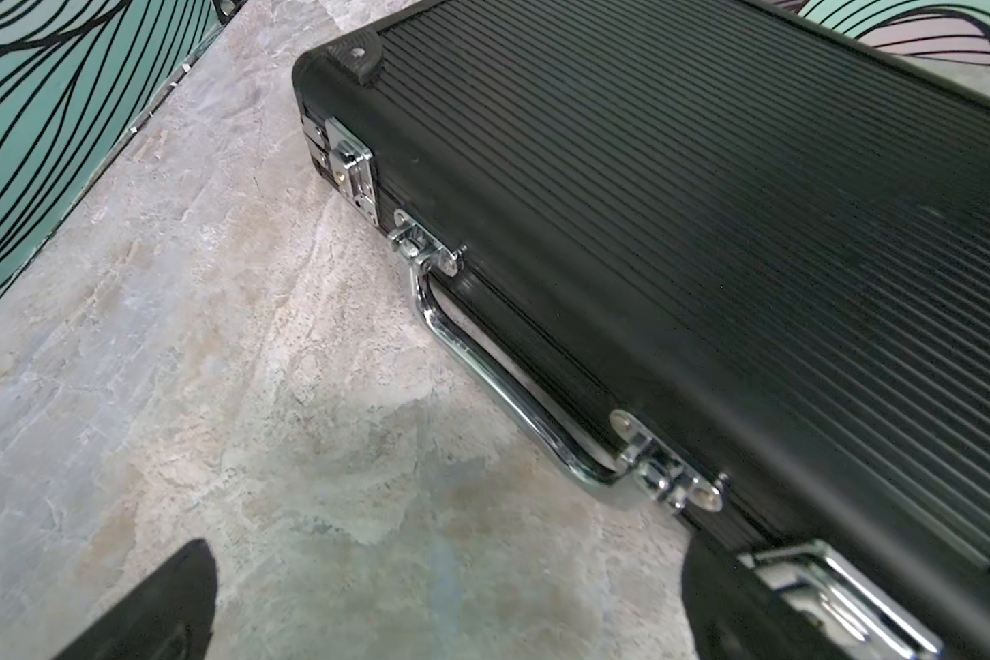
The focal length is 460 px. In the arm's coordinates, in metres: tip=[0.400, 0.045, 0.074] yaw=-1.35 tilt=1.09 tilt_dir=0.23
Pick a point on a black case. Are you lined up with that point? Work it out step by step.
Black case: at (785, 249)
Going straight down, the gripper lands at: (449, 584)
Error right in the image ≈ 0.110 m
Error up in the image ≈ 0.083 m
Image right, in the arm's axes = (cos(yaw), sin(yaw)) = (cos(-1.35), sin(-1.35)) = (0.219, -0.976)
Image up, in the arm's axes = (-sin(yaw), cos(yaw)) = (0.976, 0.219)
Move = error right × image right + error up × image up = 0.110 × (0.219, -0.976) + 0.083 × (0.976, 0.219) = (0.105, -0.089) m
New position = tip + move = (0.400, 0.045) + (0.105, -0.089) = (0.505, -0.044) m
Distance to move = √(0.105² + (-0.089)²) = 0.138 m
Lined up (within 0.02 m)? 0.138 ≥ 0.02, so no
